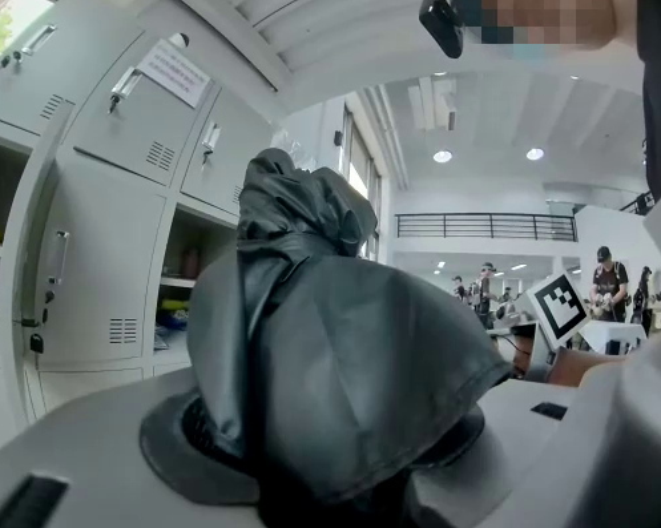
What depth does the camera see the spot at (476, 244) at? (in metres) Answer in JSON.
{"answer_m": 5.320}
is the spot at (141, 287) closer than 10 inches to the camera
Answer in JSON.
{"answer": false}
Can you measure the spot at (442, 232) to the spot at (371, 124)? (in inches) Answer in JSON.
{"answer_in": 147.4}
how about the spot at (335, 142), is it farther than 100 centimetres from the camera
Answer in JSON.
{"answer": true}
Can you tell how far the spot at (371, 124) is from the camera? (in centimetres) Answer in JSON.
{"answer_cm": 397.3}
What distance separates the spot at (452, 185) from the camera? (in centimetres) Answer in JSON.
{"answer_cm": 556.6}
